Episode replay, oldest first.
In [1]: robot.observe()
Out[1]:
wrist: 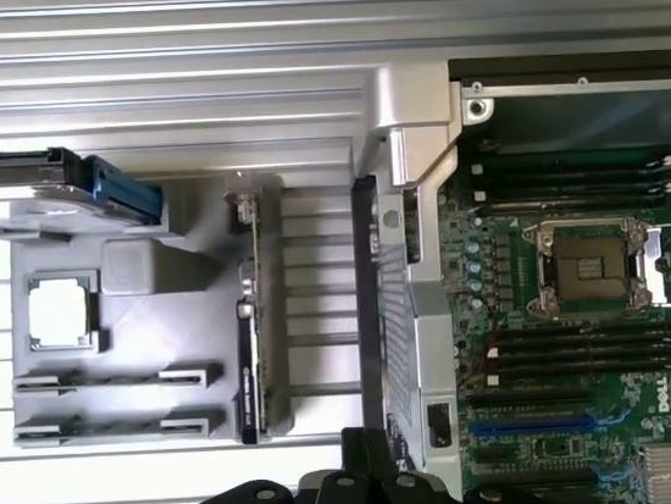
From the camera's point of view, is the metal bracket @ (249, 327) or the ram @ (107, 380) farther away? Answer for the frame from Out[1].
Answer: ram
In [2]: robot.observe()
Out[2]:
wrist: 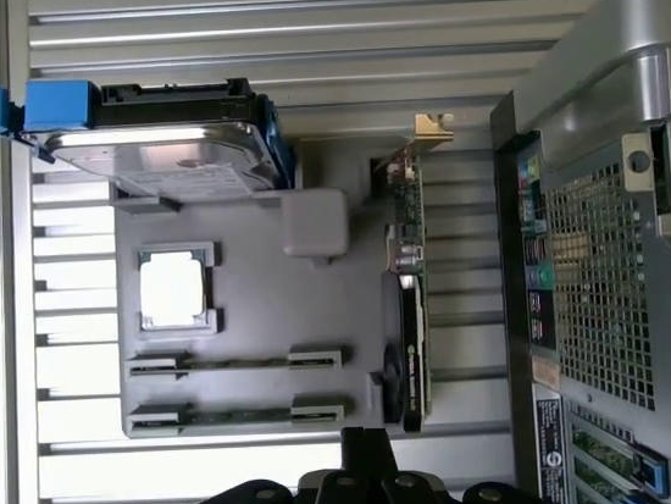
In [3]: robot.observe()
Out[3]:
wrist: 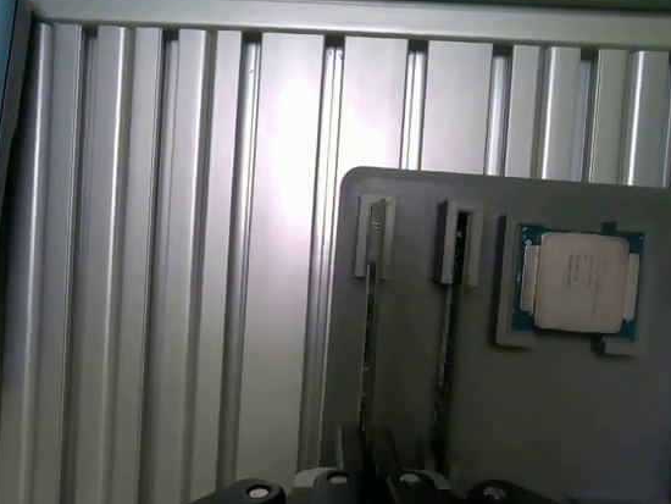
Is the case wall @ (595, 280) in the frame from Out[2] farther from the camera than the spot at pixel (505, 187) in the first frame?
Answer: no
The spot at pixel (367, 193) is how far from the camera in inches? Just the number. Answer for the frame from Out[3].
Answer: 8.7
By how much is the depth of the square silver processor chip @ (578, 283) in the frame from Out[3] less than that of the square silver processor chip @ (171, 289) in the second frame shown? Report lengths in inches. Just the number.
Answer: 4.8
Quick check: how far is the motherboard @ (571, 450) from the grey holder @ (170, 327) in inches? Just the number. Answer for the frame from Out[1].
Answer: 12.8
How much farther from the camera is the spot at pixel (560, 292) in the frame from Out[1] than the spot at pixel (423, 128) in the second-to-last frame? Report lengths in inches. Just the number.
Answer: 5.6
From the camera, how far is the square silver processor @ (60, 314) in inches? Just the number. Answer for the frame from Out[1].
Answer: 14.2
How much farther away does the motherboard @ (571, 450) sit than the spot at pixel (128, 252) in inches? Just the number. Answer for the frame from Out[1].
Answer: 4.9
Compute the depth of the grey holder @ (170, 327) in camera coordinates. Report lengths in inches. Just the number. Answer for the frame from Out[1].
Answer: 14.8
